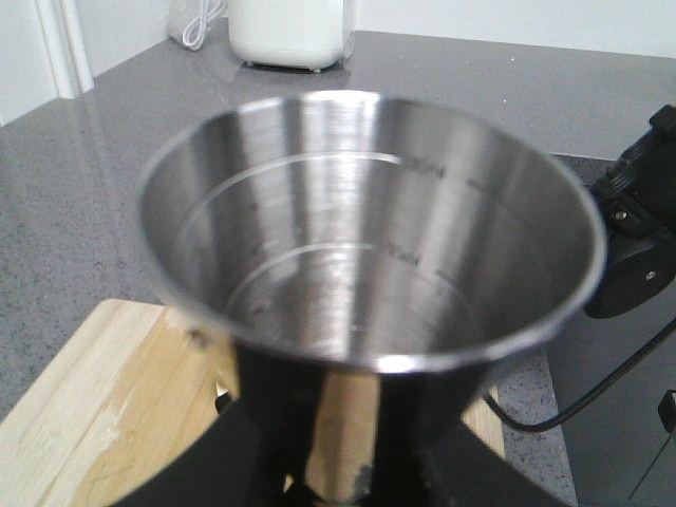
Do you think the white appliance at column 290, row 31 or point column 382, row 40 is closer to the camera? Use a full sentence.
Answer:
Weighing the white appliance at column 290, row 31 against point column 382, row 40 for camera distance, the nearer is the white appliance at column 290, row 31.
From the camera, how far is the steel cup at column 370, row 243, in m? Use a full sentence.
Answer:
The distance from the camera to the steel cup at column 370, row 243 is 0.120m.
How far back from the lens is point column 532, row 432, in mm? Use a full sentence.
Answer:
From the viewpoint of this photo, point column 532, row 432 is 326mm away.
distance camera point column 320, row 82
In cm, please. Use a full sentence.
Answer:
The estimated depth of point column 320, row 82 from the camera is 87.0cm.
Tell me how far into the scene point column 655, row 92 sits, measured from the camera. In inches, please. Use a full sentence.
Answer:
Point column 655, row 92 has a depth from the camera of 36.4in.
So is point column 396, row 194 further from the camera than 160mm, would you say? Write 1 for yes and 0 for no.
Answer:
0
